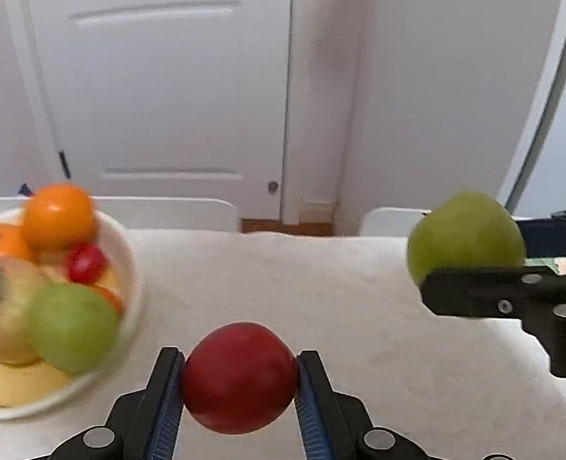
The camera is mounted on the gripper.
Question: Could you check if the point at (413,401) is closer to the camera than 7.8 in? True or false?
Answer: False.

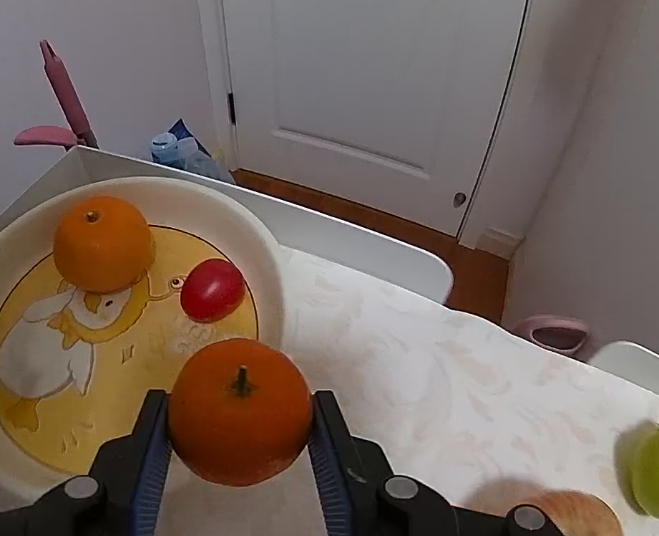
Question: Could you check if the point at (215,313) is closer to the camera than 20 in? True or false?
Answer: True.

